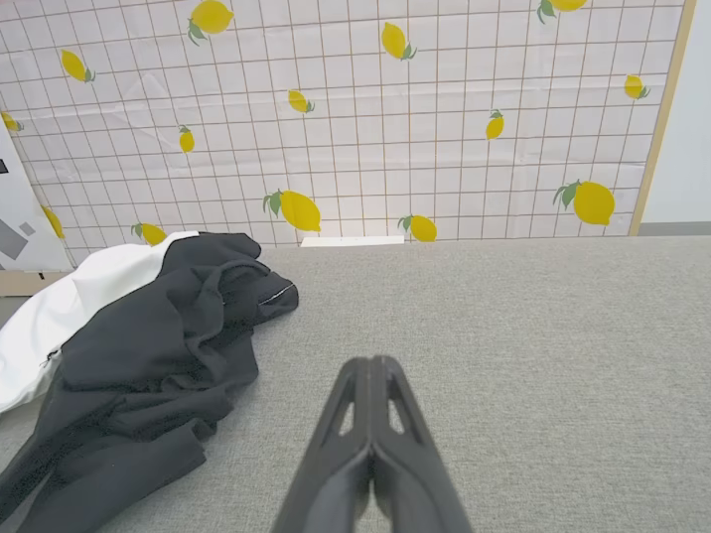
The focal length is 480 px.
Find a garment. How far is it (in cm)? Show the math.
Pixel: (157, 363)
Edge pixels: (54, 380), (195, 468)
Size in pixels = sqrt((195 - 54)^2 + (468 - 380)^2) = 166 px
True size ≈ 9.4 cm
Distance = focal length * true size / size in pixels = 480 * 9.4 / 166 = 27.2 cm
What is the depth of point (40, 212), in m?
1.027
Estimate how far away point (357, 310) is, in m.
0.388
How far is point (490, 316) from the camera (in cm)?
36.6
